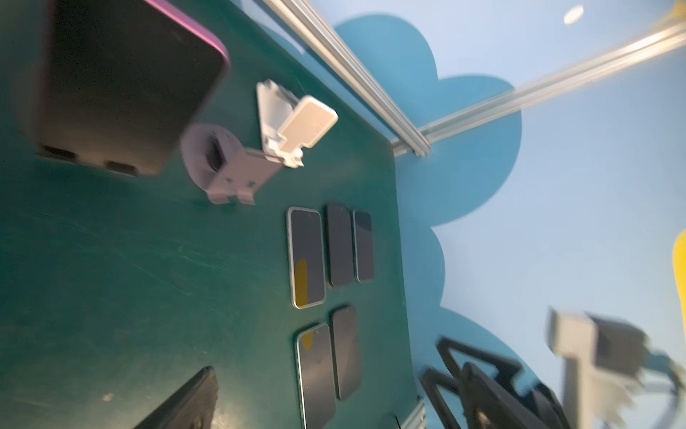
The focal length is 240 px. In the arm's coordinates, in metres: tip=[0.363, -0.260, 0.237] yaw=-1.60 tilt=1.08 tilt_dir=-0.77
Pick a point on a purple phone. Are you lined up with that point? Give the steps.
Purple phone: pixel (137, 63)
Spot straight below the gripper: (149, 336)
Error right in the image: about -0.064 m
Error up in the image: about 0.144 m
Image right, in the arm's axes = (cos(yaw), sin(yaw)) = (cos(-1.60), sin(-1.60)) = (-0.029, -1.000)
Image up, in the arm's axes = (-sin(yaw), cos(yaw)) = (1.000, -0.029)
Move = error right * image right + error up * image up = -0.064 * (-0.029, -1.000) + 0.144 * (1.000, -0.029) = (0.146, 0.060) m
Goal = tip + move = (0.363, -0.260) + (0.146, 0.060) = (0.509, -0.200) m
Length of the move = sqrt(0.146^2 + 0.060^2) = 0.158 m
Lined up (within 0.02 m)? 0.158 >= 0.02, so no
